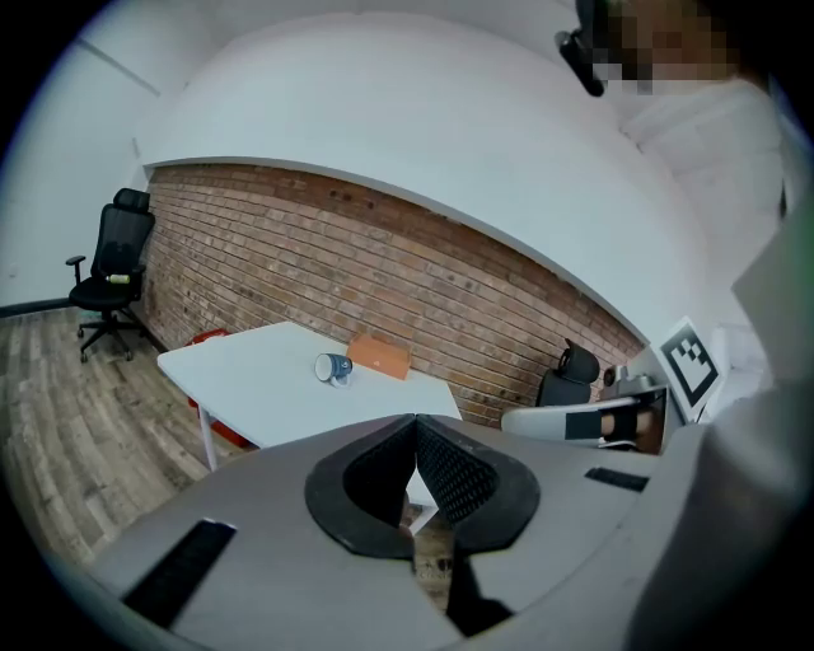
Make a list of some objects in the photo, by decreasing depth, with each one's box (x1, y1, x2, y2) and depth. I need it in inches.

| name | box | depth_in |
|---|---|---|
| brown cardboard box | [347, 334, 411, 380] | 27.0 |
| black office chair | [535, 338, 600, 407] | 25.8 |
| blue mug | [314, 353, 352, 388] | 19.1 |

